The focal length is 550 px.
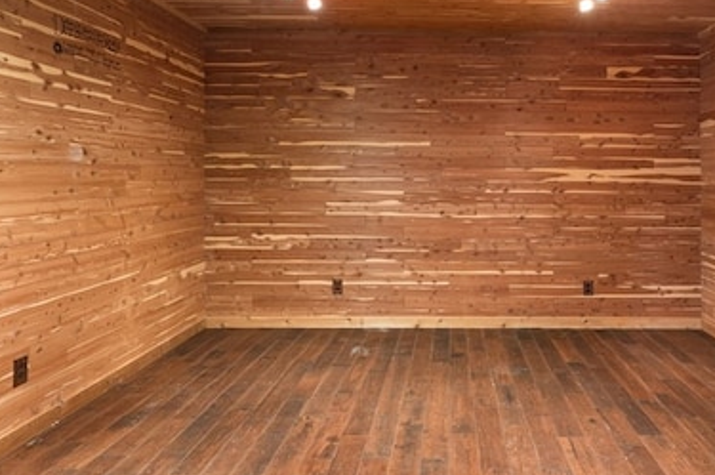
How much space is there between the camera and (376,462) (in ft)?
9.43

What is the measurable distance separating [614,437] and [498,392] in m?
0.86

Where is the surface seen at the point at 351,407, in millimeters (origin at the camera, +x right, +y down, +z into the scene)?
(-8, 1032, 3581)

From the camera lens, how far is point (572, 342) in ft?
15.3

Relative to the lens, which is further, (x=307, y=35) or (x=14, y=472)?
(x=307, y=35)

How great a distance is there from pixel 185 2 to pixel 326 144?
65.3 inches

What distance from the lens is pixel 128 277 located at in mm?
4293

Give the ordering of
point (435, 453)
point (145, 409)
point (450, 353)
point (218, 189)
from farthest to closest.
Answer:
1. point (218, 189)
2. point (450, 353)
3. point (145, 409)
4. point (435, 453)

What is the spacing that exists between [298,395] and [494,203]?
2496 millimetres

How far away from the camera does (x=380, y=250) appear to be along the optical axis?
17.4 ft

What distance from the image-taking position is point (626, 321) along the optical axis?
4990mm

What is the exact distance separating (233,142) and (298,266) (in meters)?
1.33

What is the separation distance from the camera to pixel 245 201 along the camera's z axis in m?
5.46

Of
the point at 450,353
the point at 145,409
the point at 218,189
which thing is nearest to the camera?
the point at 145,409

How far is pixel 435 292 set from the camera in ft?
17.3

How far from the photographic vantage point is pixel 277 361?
4533 millimetres

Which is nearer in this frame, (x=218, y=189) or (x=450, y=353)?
(x=450, y=353)

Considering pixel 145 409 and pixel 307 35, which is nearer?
pixel 145 409

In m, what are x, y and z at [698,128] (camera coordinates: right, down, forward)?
(3.22, -1.01, 4.71)

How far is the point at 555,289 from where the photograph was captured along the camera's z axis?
5083 millimetres

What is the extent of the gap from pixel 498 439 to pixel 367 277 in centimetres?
252

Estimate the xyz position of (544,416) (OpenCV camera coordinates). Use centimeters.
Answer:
(111, 105, 325)

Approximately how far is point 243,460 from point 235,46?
12.3 feet
